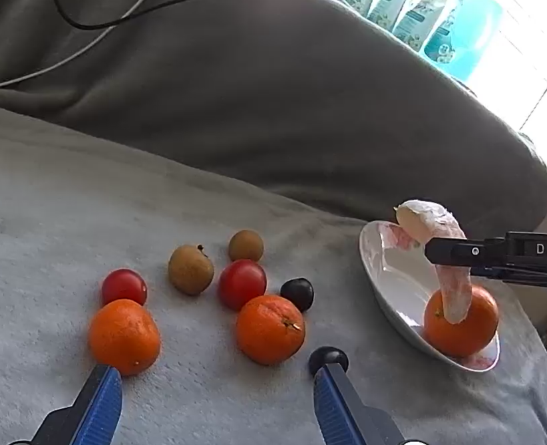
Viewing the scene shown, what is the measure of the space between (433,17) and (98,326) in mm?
833

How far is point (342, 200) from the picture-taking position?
1.538 feet

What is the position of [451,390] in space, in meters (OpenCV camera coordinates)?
(0.153, 0.135, 0.302)

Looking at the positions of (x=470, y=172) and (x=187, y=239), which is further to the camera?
(x=470, y=172)

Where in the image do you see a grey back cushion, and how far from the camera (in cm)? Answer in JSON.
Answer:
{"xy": [226, 74], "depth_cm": 36.1}

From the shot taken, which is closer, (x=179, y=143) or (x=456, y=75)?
(x=179, y=143)

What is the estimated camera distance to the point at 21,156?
0.262 meters

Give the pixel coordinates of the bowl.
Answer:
(387, 277)

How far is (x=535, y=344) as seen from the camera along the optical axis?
1.569 ft

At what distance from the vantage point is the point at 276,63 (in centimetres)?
36.4

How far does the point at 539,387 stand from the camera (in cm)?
38.5

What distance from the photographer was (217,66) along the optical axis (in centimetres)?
35.5

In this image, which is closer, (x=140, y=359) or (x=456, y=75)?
(x=140, y=359)

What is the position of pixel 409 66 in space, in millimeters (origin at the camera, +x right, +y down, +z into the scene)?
(143, -162, 389)

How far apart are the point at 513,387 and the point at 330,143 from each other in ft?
1.062

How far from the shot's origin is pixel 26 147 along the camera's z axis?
10.75 inches

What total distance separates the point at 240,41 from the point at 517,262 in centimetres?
28.3

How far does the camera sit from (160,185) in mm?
320

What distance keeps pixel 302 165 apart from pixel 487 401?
0.986 feet
